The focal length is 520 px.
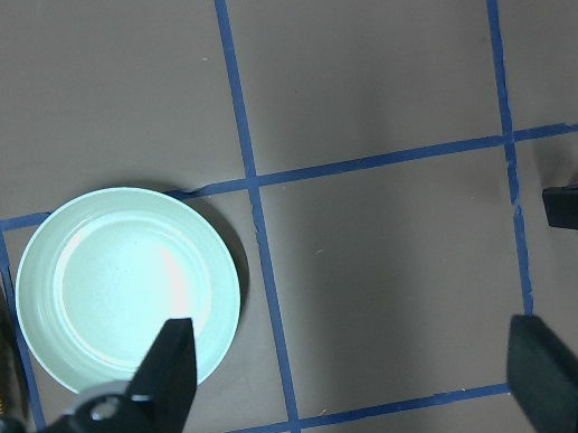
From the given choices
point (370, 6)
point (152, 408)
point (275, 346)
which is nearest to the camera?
point (152, 408)

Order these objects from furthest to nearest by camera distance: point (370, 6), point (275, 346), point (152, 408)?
1. point (275, 346)
2. point (370, 6)
3. point (152, 408)

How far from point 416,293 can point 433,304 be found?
0.02m

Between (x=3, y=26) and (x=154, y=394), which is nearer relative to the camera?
(x=154, y=394)

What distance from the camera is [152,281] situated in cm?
47.2

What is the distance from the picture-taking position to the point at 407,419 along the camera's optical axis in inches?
19.38

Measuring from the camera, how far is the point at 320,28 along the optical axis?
1.466 feet

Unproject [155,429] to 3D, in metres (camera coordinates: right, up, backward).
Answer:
(-0.027, -0.043, -0.107)

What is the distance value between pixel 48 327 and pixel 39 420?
0.318 feet

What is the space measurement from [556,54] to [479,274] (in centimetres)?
20.7

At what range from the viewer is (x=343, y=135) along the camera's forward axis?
18.03 inches

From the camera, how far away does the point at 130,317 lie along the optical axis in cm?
47.6

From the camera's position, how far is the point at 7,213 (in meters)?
0.47

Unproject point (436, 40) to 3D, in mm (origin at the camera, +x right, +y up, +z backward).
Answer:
(128, 153, -446)

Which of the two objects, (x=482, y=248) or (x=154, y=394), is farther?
(x=482, y=248)

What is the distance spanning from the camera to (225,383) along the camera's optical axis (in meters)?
0.49

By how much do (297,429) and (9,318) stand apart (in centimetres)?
28.1

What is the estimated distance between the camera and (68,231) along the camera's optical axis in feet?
1.50

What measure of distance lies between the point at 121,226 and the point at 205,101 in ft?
0.43

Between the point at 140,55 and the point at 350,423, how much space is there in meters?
0.38

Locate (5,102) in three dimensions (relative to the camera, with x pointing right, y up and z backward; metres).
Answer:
(-0.245, 0.099, -0.460)

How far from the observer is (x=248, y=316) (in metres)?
0.48

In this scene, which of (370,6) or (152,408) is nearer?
(152,408)
